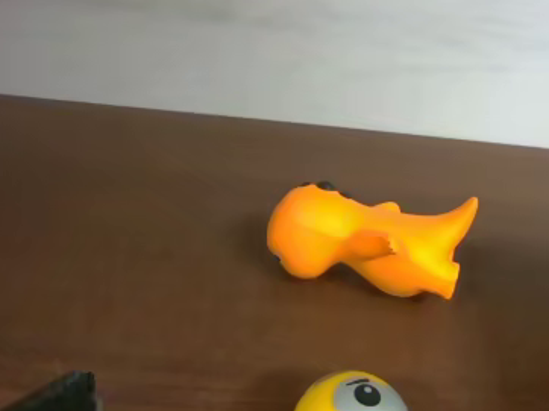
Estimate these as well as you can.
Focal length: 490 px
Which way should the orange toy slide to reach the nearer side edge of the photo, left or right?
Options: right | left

right

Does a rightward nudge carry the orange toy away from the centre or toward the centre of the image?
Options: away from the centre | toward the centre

away from the centre

